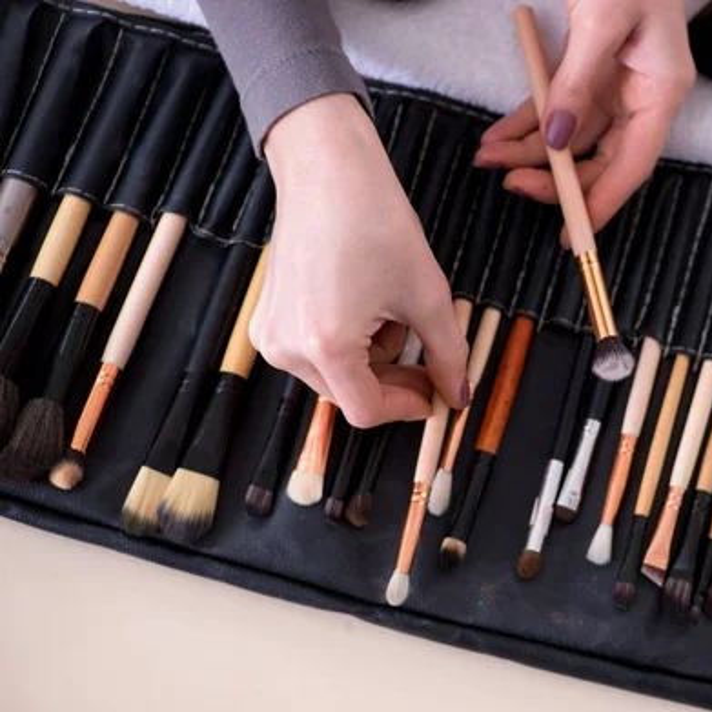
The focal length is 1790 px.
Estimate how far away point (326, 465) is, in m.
0.778
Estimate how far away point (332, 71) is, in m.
0.723
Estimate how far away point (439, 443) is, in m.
0.776
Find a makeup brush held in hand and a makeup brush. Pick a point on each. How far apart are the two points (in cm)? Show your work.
Makeup brush held in hand: pixel (576, 217), depth ≈ 77.4 cm
Makeup brush: pixel (423, 478), depth ≈ 77.3 cm
Offset across the image ≈ 13.0 cm
Depth offset = 77.4 - 77.3 = 0.1 cm
Straight-line distance = √(offset across the image² + depth offset²) = √(13.0² + 0.1²) = 13.0 cm
